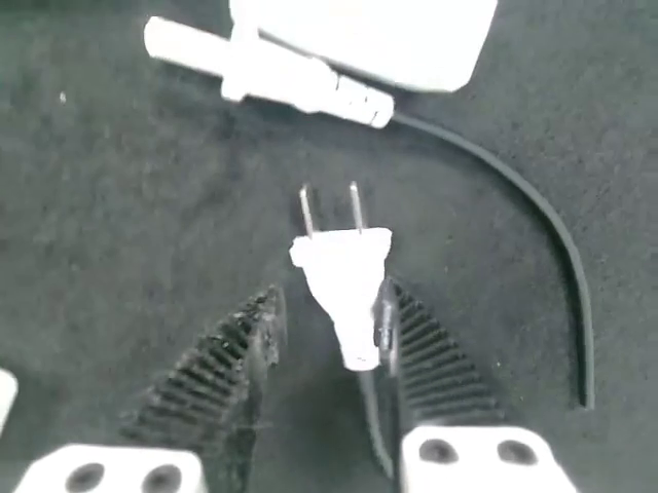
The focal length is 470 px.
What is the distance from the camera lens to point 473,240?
0.135m

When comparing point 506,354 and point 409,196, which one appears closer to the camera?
point 409,196

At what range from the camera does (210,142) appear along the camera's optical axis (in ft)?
0.374

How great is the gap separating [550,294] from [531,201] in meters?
0.031

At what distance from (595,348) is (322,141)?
114 millimetres

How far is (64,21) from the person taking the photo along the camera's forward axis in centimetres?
10.2

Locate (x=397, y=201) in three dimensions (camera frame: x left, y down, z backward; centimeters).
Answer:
(-2.0, -1.0, -12.7)

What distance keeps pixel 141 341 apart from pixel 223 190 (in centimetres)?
4.6

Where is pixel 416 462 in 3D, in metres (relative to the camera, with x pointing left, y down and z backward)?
(-0.015, 0.035, -0.073)

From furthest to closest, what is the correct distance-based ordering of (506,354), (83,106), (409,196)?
(506,354)
(409,196)
(83,106)

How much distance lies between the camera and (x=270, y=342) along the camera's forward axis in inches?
4.53

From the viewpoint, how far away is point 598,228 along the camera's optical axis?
0.142 meters

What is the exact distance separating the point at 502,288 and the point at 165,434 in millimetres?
102

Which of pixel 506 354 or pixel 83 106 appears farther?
pixel 506 354

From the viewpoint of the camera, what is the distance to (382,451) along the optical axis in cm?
14.9

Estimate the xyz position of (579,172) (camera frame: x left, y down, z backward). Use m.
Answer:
(-0.074, -0.020, -0.135)

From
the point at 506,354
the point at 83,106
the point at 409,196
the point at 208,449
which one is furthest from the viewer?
the point at 506,354

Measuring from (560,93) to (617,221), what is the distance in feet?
0.146

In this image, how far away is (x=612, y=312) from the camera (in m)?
0.151

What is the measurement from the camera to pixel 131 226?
0.116 metres

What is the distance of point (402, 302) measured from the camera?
4.54 inches

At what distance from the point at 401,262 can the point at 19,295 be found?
0.324 feet

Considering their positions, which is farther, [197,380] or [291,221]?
[291,221]
